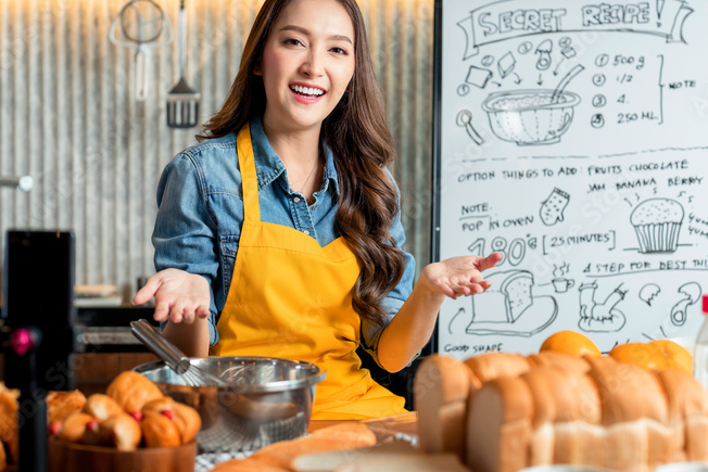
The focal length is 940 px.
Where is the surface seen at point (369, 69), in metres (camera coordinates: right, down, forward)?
(0.03, -0.36, 2.02)

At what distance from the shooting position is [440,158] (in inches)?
104

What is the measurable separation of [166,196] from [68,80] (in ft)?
5.45

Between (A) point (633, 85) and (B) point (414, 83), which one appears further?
(B) point (414, 83)

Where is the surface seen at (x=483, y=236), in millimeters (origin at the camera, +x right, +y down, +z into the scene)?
(361, 0, 2625)

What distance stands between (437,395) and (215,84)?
2473mm

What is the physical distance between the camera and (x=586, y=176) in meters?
2.60

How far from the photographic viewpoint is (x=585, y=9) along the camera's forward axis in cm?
265

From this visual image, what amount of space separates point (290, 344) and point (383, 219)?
34 cm

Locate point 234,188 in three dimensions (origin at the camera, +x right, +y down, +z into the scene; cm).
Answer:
(-24, -10, 189)

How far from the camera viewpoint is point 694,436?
105cm

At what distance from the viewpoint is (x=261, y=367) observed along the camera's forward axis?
4.63ft

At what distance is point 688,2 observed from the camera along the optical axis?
8.49 ft

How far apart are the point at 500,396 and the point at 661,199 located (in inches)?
68.1

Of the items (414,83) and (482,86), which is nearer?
(482,86)

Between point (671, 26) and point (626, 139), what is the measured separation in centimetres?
33

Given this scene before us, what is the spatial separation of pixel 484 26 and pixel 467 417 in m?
1.83

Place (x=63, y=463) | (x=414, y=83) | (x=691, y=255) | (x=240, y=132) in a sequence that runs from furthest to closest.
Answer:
1. (x=414, y=83)
2. (x=691, y=255)
3. (x=240, y=132)
4. (x=63, y=463)

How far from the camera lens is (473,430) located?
1.04 m

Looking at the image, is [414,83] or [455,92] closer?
[455,92]

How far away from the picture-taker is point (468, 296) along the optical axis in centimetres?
265

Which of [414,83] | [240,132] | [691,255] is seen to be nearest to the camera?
[240,132]

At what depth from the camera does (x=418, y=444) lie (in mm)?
1181
